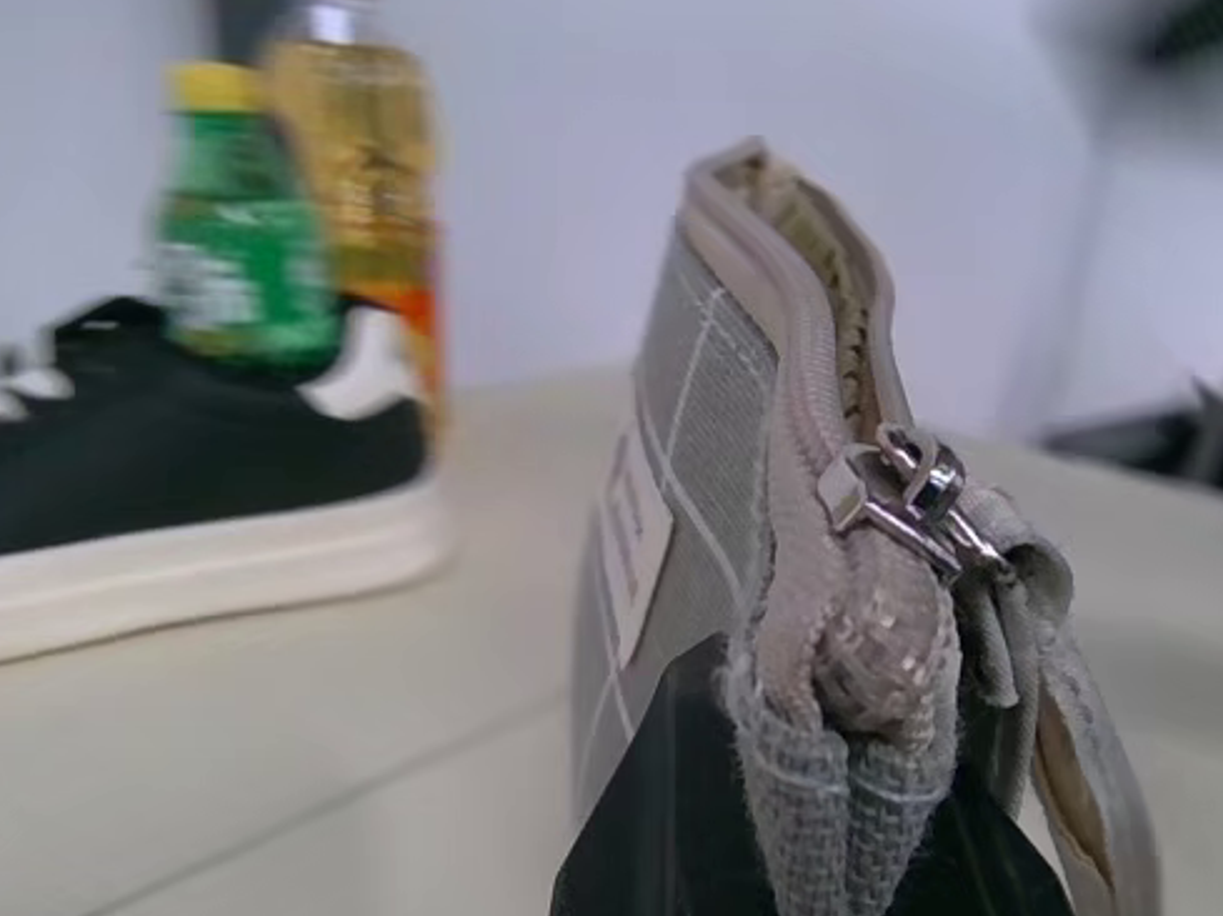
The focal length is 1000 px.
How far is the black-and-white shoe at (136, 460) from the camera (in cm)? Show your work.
Real size: about 12.1 cm
Edge pixels: (107, 304), (167, 622)
Size in the image = sqrt((167 - 107)^2 + (622 - 304)^2) = 324 px
Distance = focal length * real size / size in the image = 1000 * 12.1 / 324 = 37.3 cm
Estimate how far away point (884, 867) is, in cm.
6.1
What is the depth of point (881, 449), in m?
0.082
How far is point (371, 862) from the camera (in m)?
0.259
